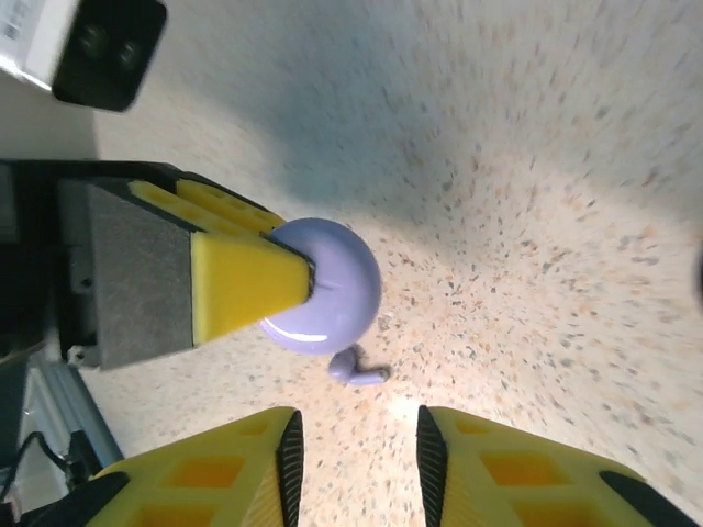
Q: would the tiny lavender stemmed earbud travel farther from the camera or closer to it on its way to the glossy lavender round charging case at (324, 286)?
A: closer
Q: which way from the glossy lavender round charging case at (324, 286) are the jaws in the image, right or left?
A: right
Q: To be placed on the glossy lavender round charging case at (324, 286), does the tiny lavender stemmed earbud have to go down or up in the frame?
A: up
